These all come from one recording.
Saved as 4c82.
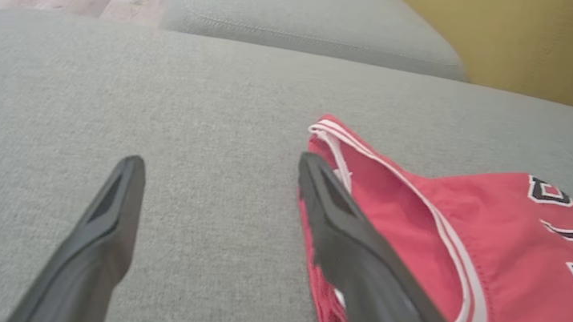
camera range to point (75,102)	10.9 inches
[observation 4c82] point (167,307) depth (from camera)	7.5 inches
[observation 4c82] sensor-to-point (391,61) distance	27.7 inches
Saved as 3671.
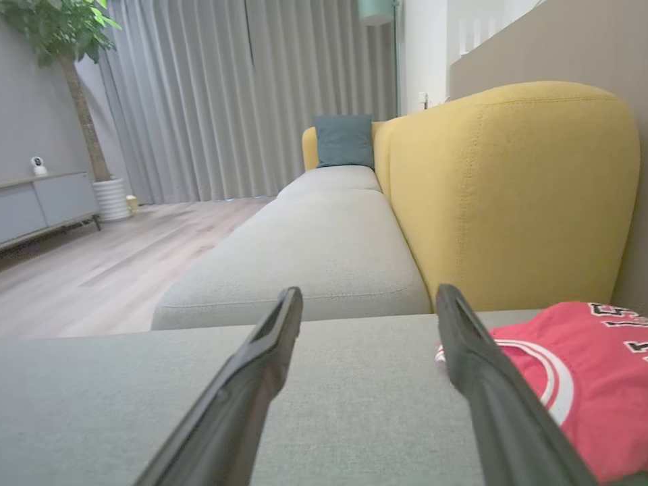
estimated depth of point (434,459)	9.2 inches
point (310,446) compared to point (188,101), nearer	point (310,446)
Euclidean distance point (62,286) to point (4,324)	14.6 inches
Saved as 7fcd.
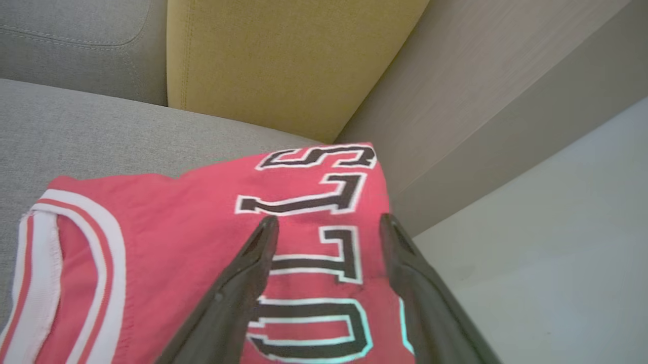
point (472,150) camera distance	12.8 inches
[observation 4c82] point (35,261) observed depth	7.2 inches
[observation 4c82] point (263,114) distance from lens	12.9 inches
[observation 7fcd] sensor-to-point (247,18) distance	11.1 inches
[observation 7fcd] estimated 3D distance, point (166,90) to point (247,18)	8.5 inches
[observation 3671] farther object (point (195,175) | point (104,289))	point (195,175)
